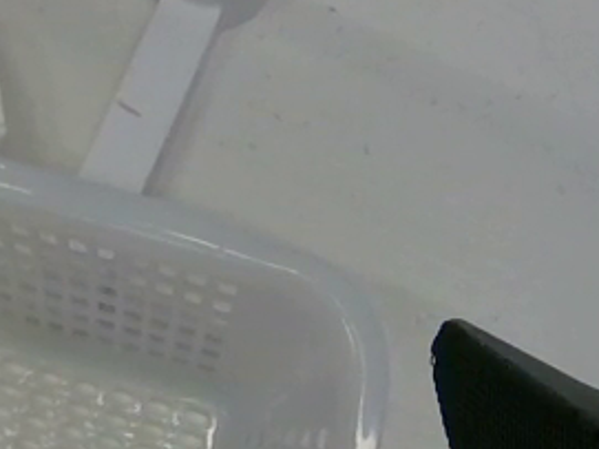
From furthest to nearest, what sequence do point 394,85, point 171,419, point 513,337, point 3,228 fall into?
point 394,85
point 513,337
point 171,419
point 3,228

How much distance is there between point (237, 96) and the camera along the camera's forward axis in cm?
40.5

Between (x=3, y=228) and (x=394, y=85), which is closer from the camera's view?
(x=3, y=228)

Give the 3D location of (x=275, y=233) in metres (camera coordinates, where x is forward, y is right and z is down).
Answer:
(0.388, -0.012, 0.004)

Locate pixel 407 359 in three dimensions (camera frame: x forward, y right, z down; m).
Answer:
(0.380, 0.045, 0.057)

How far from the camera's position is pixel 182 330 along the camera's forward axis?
0.32m

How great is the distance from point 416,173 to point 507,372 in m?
0.29

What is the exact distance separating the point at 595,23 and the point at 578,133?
0.06 meters

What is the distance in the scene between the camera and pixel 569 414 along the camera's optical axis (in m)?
0.10

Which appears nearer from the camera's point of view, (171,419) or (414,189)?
(171,419)

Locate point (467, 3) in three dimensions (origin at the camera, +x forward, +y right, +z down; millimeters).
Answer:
(436, 81, -108)

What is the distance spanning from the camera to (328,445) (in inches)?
10.47

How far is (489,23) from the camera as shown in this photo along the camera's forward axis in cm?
43.4

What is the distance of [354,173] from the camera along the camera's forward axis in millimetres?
401

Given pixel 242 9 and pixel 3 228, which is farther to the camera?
pixel 242 9

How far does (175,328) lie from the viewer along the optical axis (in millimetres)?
319

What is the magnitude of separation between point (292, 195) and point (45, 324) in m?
0.12

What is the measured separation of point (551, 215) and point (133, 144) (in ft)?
0.62

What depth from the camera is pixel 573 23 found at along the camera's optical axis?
44.1 centimetres

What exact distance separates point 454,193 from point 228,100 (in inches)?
4.36

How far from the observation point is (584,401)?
4.30 inches

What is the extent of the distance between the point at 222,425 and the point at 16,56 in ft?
0.64

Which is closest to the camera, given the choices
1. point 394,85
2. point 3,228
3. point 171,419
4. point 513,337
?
point 3,228
